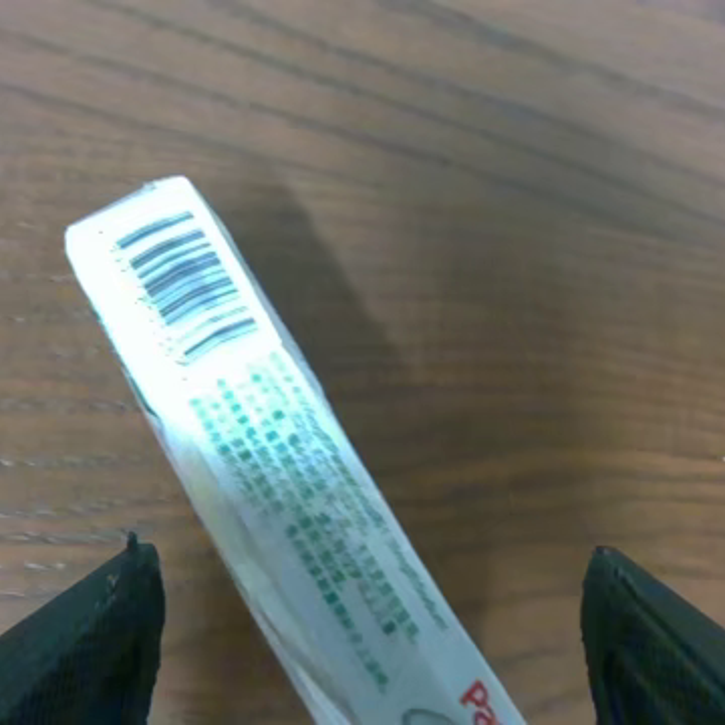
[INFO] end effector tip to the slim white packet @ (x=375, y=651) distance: 0.3 inches
